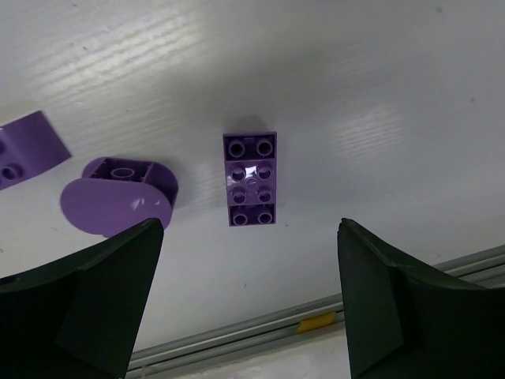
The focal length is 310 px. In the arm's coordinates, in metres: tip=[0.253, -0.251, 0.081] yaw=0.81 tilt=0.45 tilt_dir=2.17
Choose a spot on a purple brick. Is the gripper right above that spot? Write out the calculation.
Purple brick: pixel (251, 179)
Going straight down, the gripper lands at: (235, 187)
Error right in the image ≈ 0.010 m
Error up in the image ≈ 0.005 m
Image right, in the arm's axes = (cos(yaw), sin(yaw)) = (cos(0.81), sin(0.81)) = (0.689, 0.724)
Image up, in the arm's axes = (-sin(yaw), cos(yaw)) = (-0.724, 0.689)
Move = error right * image right + error up * image up = 0.010 * (0.689, 0.724) + 0.005 * (-0.724, 0.689) = (0.003, 0.011) m
Goal = tip + move = (0.253, -0.251) + (0.003, 0.011) = (0.256, -0.240) m
Distance to move = sqrt(0.003^2 + 0.011^2) = 0.011 m
Lined up (within 0.02 m)? 0.011 < 0.02, so yes
